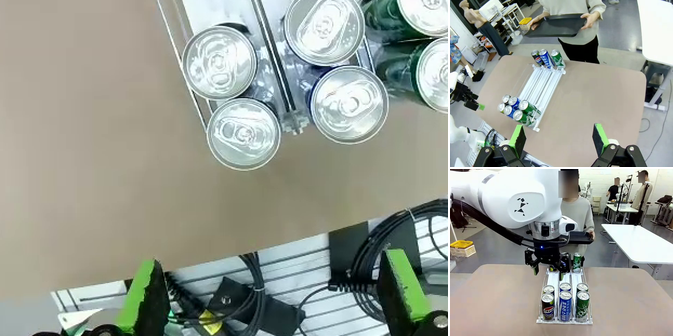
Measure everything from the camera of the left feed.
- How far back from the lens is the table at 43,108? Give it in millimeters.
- approximately 420 millimeters
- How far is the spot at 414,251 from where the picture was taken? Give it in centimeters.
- approximately 54.7 centimeters
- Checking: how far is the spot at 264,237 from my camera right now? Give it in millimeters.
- approximately 428 millimeters
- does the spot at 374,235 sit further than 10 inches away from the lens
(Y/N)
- Y
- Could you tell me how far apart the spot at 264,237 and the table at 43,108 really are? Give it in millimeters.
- approximately 293 millimeters
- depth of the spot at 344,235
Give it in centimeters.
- approximately 56.2 centimeters
